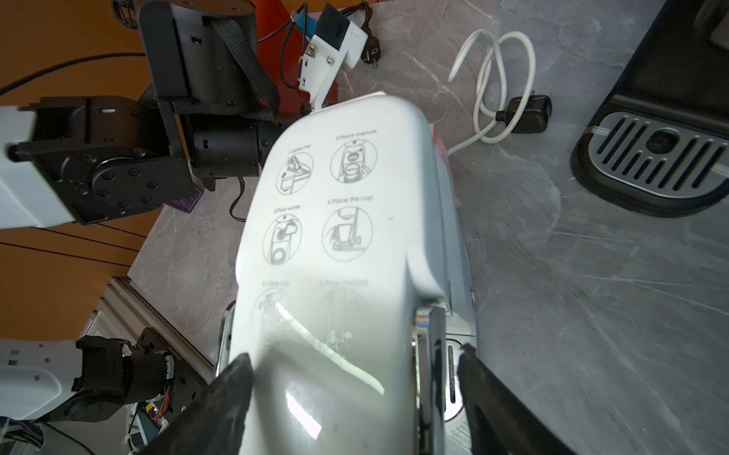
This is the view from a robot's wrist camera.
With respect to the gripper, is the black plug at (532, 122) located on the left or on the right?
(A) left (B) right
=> B
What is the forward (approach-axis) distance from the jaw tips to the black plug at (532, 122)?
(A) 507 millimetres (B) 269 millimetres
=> B
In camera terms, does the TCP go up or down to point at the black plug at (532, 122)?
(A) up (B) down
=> A
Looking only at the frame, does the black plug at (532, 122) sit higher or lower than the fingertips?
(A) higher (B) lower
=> A
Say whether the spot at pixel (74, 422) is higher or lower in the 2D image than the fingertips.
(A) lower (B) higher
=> A
